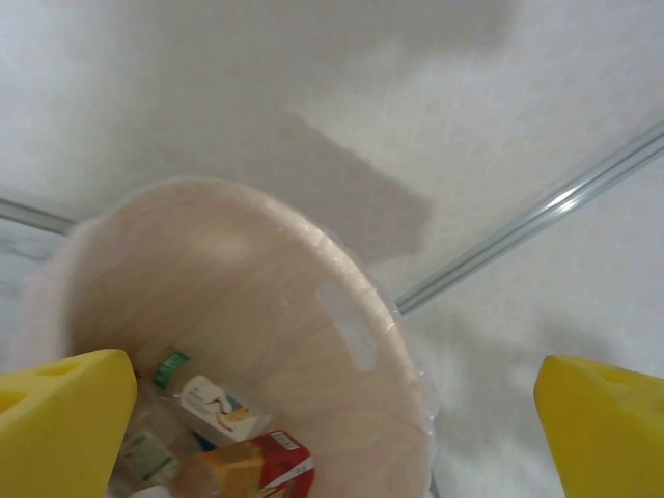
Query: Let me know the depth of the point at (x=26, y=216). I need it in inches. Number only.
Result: 19.5
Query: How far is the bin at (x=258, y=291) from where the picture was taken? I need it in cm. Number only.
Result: 39.3
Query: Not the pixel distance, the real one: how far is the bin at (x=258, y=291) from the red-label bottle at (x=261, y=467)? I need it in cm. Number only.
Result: 15.6
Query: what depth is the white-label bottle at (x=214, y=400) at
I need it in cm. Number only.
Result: 37.1
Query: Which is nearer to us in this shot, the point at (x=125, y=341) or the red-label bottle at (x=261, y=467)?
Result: red-label bottle at (x=261, y=467)
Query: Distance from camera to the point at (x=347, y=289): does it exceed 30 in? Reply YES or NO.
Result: NO
